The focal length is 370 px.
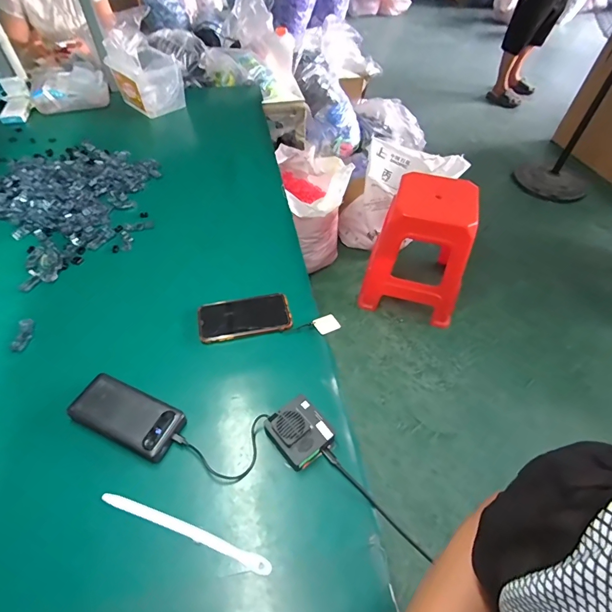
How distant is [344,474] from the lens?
50.6 centimetres

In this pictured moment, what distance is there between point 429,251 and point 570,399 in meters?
0.868

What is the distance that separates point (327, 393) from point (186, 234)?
1.552 ft

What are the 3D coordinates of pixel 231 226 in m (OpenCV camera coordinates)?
(-0.163, -0.173, 0.811)

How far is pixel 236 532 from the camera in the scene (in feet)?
1.508

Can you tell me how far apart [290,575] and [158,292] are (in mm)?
510

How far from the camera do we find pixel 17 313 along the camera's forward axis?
2.141 feet

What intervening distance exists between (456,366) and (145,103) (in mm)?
1427

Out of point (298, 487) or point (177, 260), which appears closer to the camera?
point (298, 487)

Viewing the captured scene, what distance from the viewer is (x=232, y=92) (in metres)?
1.353

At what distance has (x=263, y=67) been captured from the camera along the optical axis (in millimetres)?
1360

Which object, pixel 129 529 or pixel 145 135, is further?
pixel 145 135

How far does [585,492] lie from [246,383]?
461 mm

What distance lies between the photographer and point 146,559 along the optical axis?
1.438ft

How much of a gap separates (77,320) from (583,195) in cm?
264.6

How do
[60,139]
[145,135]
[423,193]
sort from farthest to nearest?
[423,193] → [145,135] → [60,139]

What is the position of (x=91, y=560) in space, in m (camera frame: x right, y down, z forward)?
(-0.251, 0.299, 0.439)

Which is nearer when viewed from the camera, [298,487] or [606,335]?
[298,487]

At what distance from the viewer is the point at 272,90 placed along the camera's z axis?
1.413 m

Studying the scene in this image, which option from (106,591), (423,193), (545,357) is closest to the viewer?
(106,591)

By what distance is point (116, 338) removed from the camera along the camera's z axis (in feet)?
2.082

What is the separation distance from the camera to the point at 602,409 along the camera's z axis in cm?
142.5

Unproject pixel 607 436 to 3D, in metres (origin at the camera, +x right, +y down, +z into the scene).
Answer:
(1.112, 0.481, 1.376)
